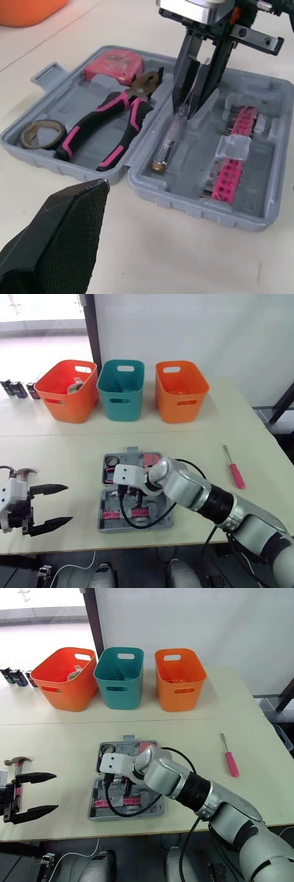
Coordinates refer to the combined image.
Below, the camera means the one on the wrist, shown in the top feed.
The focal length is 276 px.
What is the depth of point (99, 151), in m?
0.245
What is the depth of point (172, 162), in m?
0.240
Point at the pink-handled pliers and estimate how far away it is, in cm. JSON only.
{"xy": [136, 117], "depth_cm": 26.7}
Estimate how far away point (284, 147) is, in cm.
24.7
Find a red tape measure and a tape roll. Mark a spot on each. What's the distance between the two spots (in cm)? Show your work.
Red tape measure: pixel (114, 64), depth ≈ 32.2 cm
Tape roll: pixel (42, 132), depth ≈ 25.7 cm
Offset across the image ≈ 10.3 cm
Depth offset = 32.2 - 25.7 = 6.5 cm
Total distance = sqrt(offset across the image^2 + depth offset^2) = sqrt(10.3^2 + 6.5^2) = 12.2 cm
